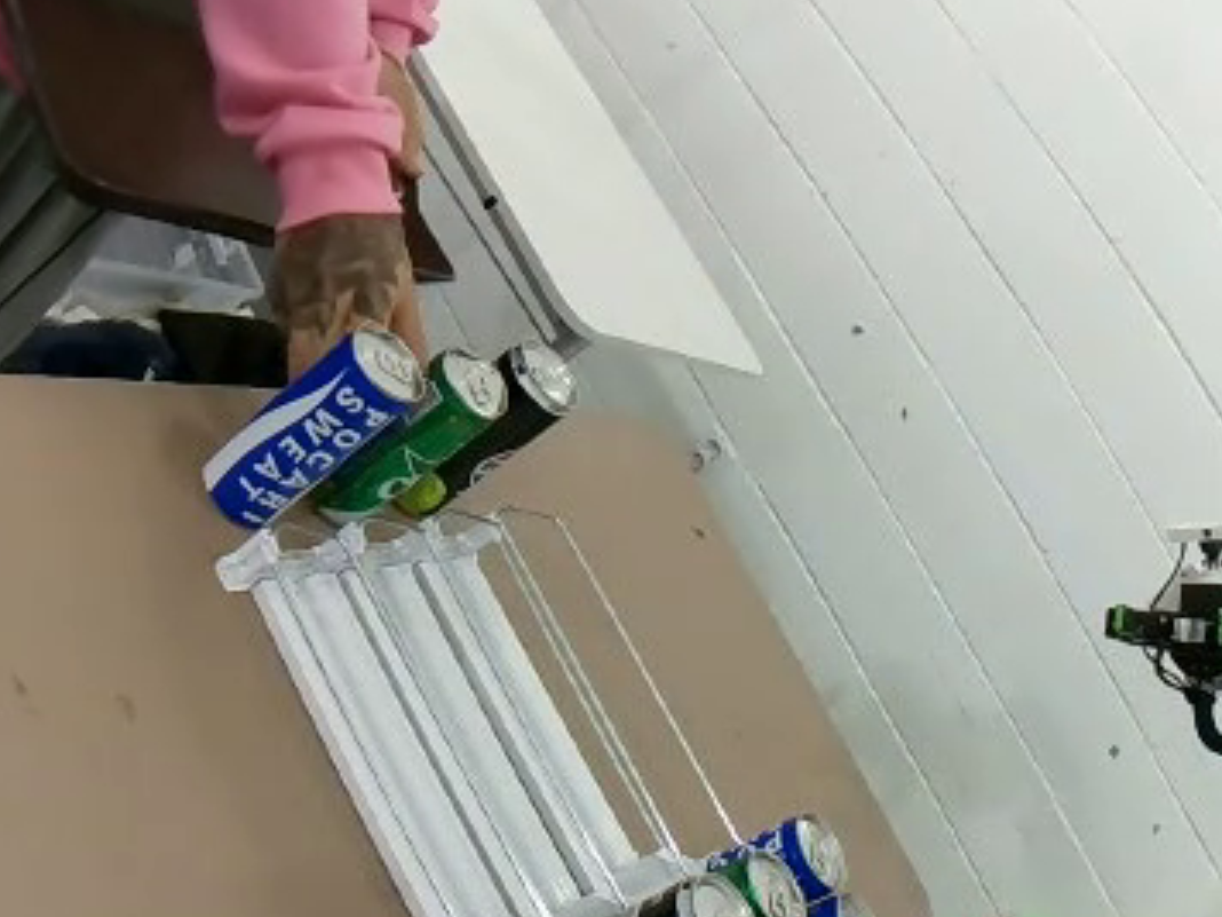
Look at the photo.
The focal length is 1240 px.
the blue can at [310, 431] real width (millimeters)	51
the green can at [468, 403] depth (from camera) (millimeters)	691
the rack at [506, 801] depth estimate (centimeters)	73
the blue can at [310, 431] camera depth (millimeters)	636
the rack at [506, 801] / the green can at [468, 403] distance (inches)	9
